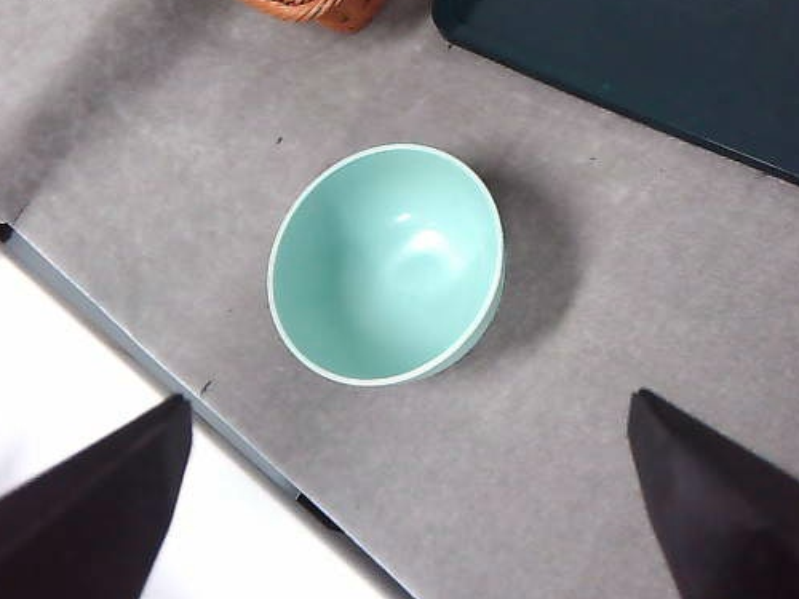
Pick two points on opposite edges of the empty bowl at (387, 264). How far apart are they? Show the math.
True size ≈ 12.0 cm
Edges: (385, 146), (385, 384)
Size in the image = 384 - 146 = 238 px
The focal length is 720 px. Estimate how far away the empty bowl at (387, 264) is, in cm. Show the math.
Depth = focal length × true size / size in the image = 720 × 12.0 / 238 = 36.3 cm
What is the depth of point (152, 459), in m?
0.105
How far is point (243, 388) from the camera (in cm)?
40.5
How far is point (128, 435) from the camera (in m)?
0.104
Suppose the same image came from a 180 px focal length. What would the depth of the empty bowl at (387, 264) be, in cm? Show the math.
Depth = focal length × true size / size in the image = 180 × 12.0 / 238 = 9.1 cm
